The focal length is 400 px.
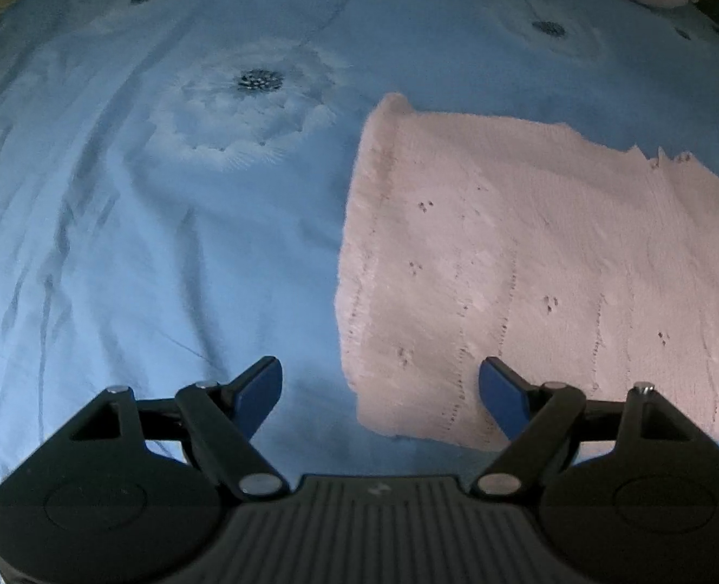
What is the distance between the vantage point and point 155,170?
0.277 m

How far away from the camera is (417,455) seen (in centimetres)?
19.2

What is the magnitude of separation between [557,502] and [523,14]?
551 millimetres

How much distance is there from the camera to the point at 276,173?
271 millimetres

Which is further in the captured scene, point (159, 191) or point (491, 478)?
point (159, 191)

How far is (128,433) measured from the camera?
0.236 feet

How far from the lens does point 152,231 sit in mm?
252

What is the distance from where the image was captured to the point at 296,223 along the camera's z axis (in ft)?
0.827

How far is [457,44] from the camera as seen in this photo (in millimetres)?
353

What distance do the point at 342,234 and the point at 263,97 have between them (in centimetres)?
15.9

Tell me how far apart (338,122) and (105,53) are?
0.359 m

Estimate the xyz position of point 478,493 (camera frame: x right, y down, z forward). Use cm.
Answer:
(1.9, 3.4, 6.0)

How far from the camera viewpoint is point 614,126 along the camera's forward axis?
0.304 m

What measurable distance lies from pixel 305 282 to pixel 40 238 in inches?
9.39

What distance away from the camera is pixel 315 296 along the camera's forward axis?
0.230 metres

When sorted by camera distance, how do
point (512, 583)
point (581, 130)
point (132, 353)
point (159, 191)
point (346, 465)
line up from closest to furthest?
point (512, 583)
point (346, 465)
point (132, 353)
point (159, 191)
point (581, 130)

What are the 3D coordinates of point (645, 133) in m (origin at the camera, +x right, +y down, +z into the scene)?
(0.279, -0.153, 0.302)

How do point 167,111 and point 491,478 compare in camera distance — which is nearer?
point 491,478

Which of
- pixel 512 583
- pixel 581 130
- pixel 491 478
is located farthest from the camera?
pixel 581 130

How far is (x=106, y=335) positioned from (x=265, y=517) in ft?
0.733

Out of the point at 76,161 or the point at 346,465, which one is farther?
the point at 76,161

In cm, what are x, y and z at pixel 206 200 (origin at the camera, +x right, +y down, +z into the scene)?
(-10.7, -6.2, 26.3)

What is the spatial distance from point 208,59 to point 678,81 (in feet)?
1.890
